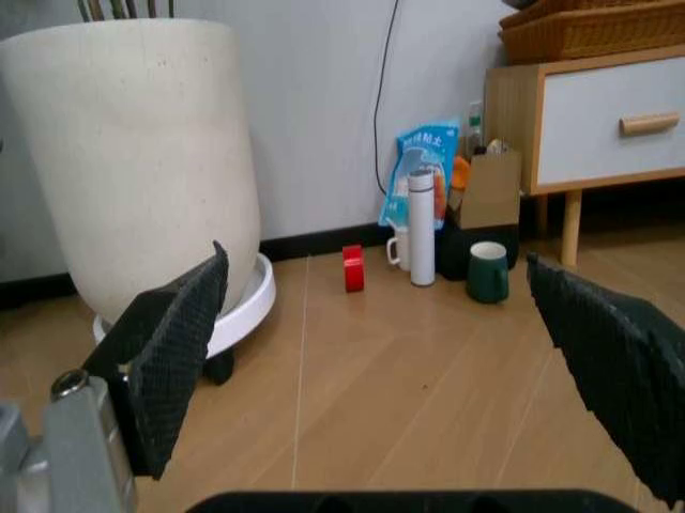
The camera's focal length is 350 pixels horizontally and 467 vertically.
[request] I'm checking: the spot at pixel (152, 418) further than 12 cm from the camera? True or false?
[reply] false
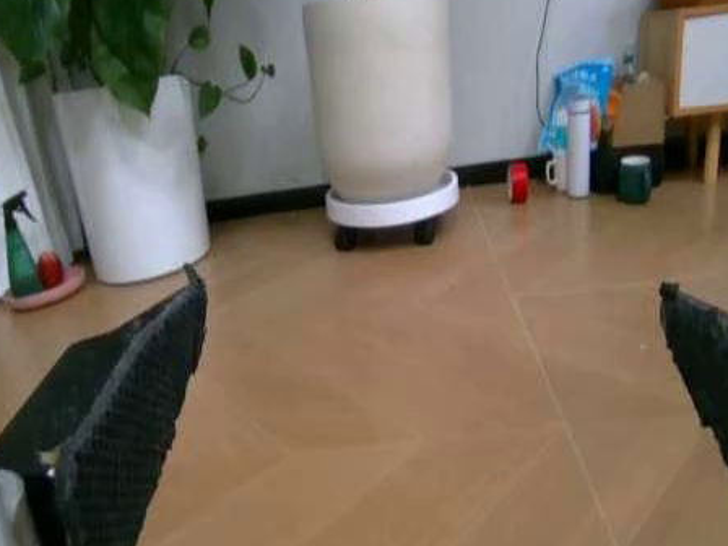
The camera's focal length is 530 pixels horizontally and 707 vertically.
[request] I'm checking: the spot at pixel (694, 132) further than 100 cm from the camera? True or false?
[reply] true
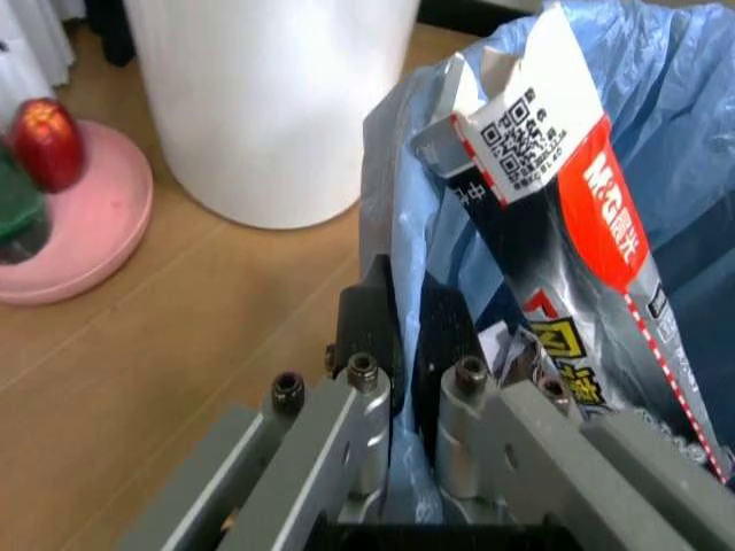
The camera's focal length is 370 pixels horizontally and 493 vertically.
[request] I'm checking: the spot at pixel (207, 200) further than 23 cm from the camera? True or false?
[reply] true
